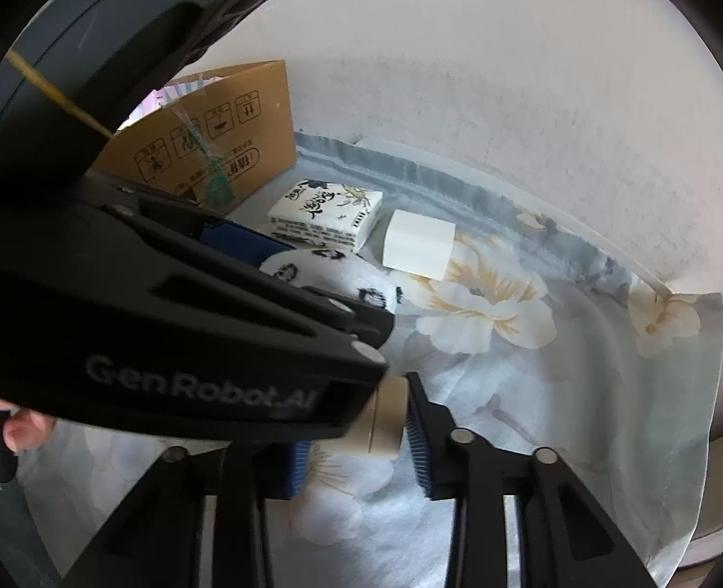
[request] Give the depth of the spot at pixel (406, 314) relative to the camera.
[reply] 14.2 cm.
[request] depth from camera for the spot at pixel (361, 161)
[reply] 21.5 cm.
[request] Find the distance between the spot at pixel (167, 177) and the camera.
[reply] 14.0 cm.
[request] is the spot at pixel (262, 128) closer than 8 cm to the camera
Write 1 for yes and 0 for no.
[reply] 0
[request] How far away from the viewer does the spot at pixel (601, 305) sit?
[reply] 13.4 cm.
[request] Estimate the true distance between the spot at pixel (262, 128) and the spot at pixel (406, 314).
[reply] 17.3 cm.
